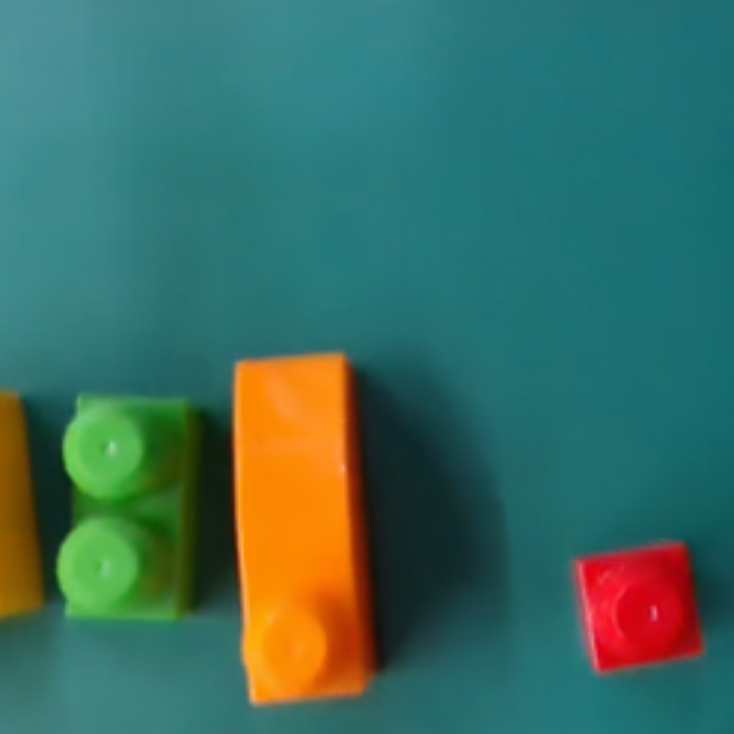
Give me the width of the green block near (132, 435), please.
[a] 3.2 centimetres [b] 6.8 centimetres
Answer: [a]
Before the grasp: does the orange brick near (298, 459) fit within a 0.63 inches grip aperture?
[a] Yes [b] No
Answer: [b]
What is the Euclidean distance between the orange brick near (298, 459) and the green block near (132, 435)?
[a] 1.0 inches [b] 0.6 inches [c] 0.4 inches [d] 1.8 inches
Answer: [d]
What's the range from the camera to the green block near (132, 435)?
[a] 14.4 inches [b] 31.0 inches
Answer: [a]
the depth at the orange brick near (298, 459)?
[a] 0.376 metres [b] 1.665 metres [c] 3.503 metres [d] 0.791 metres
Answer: [a]
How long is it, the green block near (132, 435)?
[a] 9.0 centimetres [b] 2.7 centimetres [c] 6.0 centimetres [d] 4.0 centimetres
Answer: [c]
